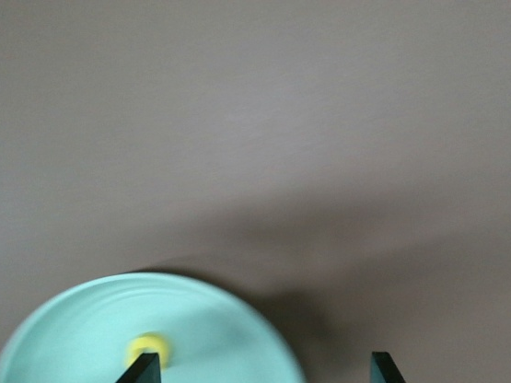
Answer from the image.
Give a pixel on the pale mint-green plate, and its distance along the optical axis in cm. (75,350), 24 centimetres
